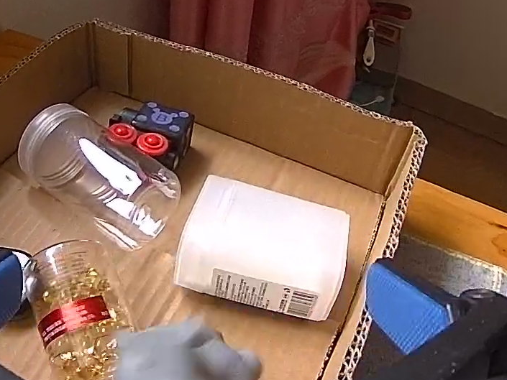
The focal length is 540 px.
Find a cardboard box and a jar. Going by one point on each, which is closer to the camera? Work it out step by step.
Cardboard box: pixel (264, 130), depth: about 37.4 cm
Jar: pixel (68, 152), depth: about 31.1 cm
Comparison: 31.1 < 37.4
Closer to the camera: jar
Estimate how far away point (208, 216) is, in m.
0.28
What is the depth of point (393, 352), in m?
0.28
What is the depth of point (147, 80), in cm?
39.7
